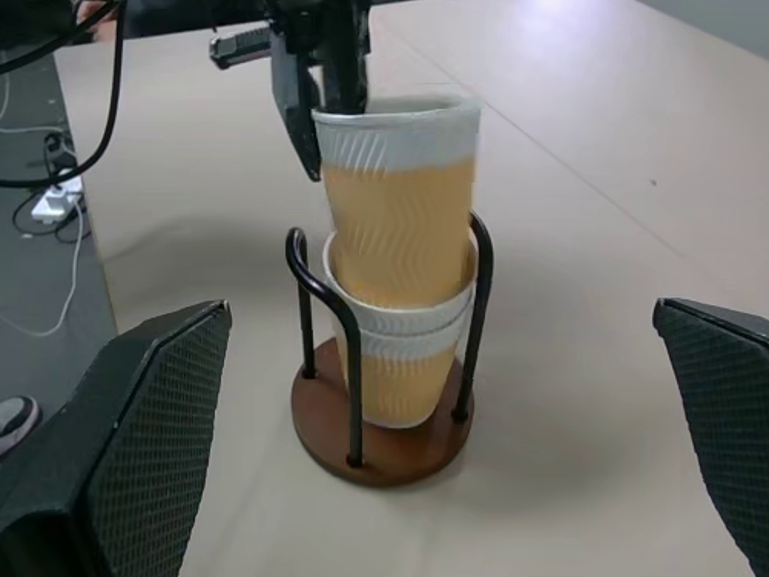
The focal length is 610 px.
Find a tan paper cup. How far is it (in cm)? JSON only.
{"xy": [398, 163], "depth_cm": 21.9}
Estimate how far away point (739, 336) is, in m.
0.081
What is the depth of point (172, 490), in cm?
7.6
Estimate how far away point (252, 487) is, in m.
0.296
